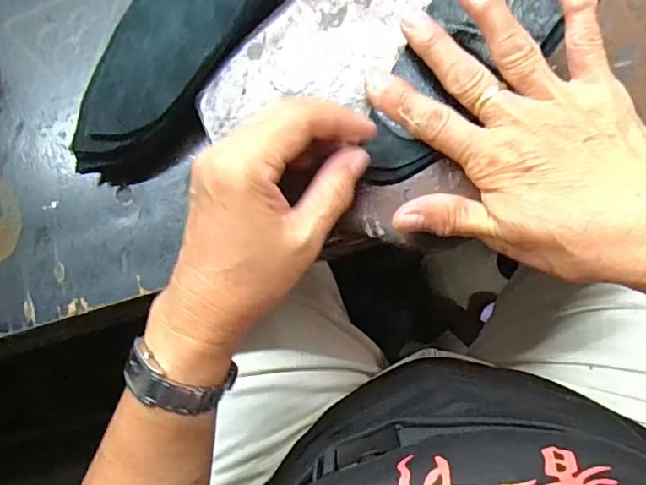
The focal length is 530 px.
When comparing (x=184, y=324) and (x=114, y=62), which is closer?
(x=184, y=324)

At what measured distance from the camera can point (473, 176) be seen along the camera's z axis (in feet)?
0.933

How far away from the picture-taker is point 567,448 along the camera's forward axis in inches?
9.81

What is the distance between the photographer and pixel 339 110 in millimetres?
269

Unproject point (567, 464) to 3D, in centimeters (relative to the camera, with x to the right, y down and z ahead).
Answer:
(11.1, 10.2, 24.1)

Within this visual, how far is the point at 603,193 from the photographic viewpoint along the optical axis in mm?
246

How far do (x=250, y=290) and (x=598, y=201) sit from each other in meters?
0.162

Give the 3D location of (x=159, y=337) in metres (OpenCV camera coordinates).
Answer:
(-0.087, 0.051, 0.271)

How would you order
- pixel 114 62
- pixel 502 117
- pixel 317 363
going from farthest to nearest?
pixel 317 363 → pixel 114 62 → pixel 502 117

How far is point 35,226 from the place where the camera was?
0.339 m

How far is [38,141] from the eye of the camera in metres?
0.344

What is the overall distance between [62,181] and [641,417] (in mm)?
434

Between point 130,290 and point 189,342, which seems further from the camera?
point 130,290

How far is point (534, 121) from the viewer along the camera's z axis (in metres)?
0.271

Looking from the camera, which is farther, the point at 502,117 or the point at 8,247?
the point at 8,247

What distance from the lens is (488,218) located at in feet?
0.900

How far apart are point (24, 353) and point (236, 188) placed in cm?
94.0

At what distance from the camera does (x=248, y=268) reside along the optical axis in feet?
0.820

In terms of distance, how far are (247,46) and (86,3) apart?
0.394 feet

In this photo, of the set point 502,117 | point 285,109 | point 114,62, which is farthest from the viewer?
point 114,62

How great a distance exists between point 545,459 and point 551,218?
112 millimetres

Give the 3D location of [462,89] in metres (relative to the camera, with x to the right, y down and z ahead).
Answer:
(0.070, -0.077, 0.286)

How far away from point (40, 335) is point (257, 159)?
98.9cm
